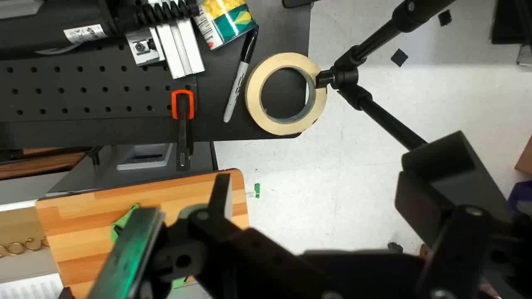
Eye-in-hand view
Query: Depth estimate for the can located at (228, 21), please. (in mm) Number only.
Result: 345
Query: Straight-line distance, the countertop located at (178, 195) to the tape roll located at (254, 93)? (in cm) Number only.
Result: 32.3
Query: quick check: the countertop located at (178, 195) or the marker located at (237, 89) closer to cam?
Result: marker
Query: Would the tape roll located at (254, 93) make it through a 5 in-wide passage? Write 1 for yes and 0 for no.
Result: 1
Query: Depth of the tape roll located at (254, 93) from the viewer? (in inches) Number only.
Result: 15.5
